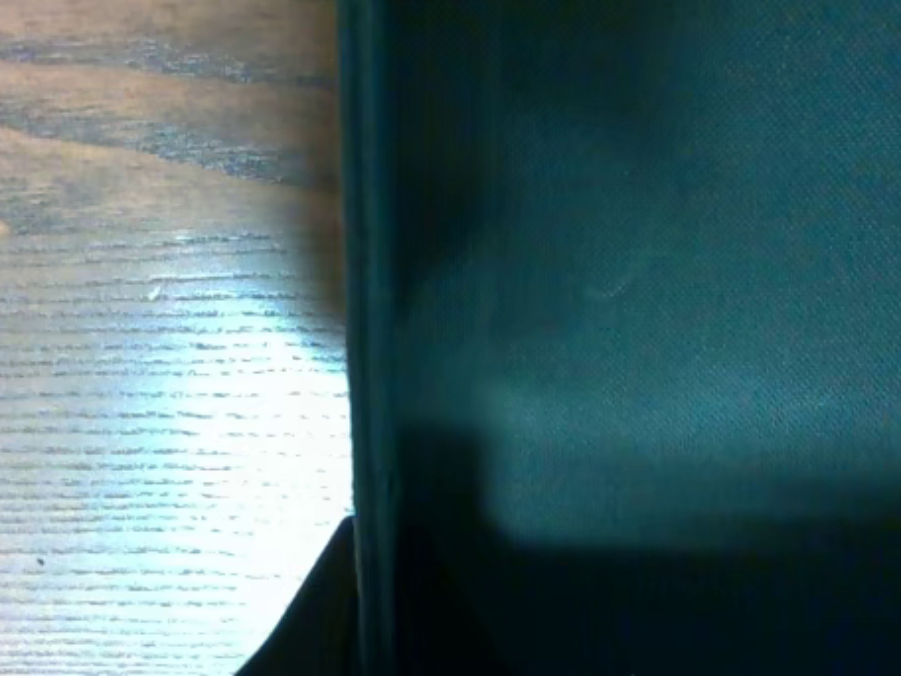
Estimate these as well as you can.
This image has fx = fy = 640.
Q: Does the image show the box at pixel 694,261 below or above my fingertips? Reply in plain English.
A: In the image, the box at pixel 694,261 is above the fingertips.
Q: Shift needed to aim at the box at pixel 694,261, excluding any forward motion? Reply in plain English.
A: 5.9 cm right and 3.0 cm up, then it's aligned.
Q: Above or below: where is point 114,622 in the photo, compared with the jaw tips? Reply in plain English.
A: Point 114,622 appears below the jaw tips in the photo.
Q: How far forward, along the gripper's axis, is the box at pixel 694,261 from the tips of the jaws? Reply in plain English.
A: 4.1 cm more.
